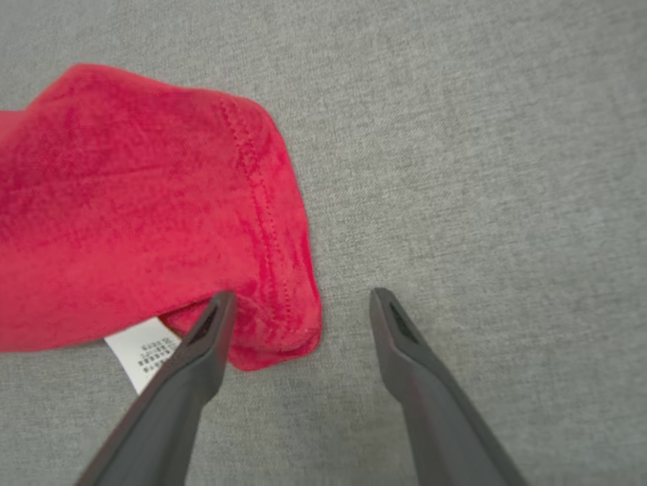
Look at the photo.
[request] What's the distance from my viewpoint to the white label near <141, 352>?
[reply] 10.6 cm
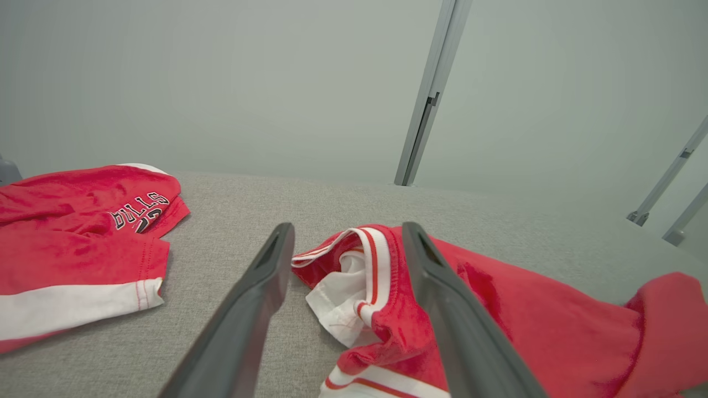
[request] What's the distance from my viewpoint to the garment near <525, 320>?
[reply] 20.8 cm
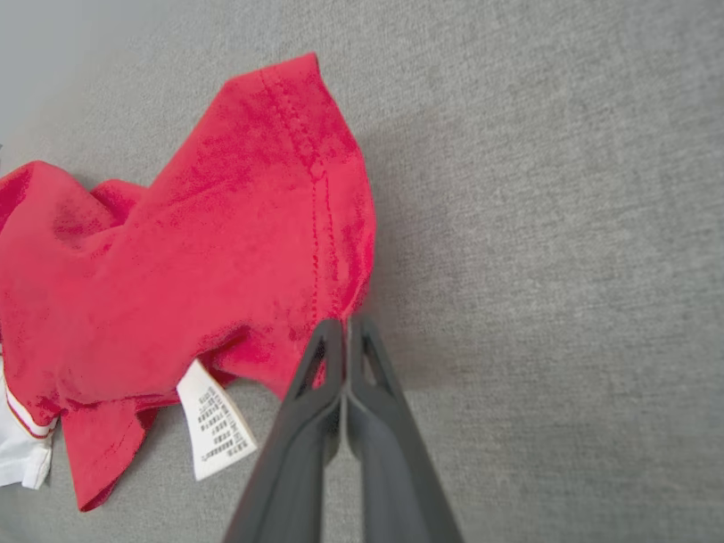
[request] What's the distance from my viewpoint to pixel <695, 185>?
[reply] 11.4 cm
